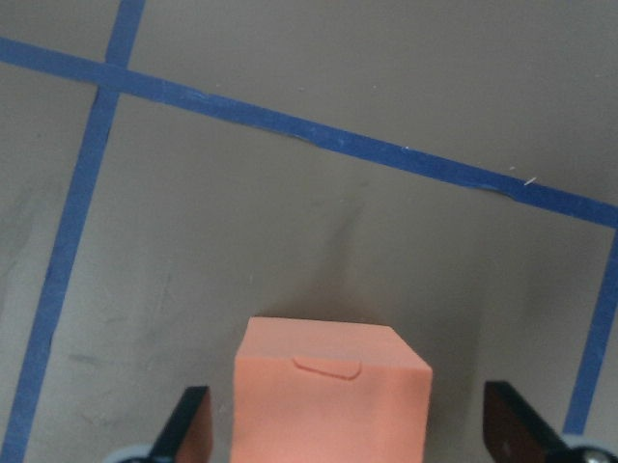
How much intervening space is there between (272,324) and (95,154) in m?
0.104

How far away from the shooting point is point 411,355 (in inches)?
6.06

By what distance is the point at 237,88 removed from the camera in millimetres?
192

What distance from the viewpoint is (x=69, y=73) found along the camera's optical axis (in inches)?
7.42

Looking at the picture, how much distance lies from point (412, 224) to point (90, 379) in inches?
6.11

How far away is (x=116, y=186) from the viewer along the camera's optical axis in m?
0.192

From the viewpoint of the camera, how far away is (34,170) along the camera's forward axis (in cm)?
19.0

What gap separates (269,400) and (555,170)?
15.8 cm

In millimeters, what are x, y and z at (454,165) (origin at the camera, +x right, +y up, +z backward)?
(63, 29, -198)

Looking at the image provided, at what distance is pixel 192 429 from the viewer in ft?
0.405

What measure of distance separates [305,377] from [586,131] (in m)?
0.166

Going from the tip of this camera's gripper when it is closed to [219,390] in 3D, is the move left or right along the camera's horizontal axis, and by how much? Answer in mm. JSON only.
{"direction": "left", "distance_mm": 52}

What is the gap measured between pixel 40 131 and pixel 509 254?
210mm

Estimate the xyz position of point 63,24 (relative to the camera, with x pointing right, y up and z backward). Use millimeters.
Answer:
(-104, 87, -188)

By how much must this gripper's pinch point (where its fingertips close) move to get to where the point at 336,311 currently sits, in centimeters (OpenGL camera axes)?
(-0.1, 2.3, -3.7)

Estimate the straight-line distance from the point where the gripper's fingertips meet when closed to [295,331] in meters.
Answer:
0.029

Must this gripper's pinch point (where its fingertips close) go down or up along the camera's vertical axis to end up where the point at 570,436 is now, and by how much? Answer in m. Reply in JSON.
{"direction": "down", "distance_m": 0.035}

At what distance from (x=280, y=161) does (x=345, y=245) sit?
46 millimetres

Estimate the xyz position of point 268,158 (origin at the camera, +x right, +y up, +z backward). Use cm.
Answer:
(-1.8, 3.2, -19.4)

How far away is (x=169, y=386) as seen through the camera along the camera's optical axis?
0.195m

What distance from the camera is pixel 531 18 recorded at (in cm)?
19.7

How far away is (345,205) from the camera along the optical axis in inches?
7.73
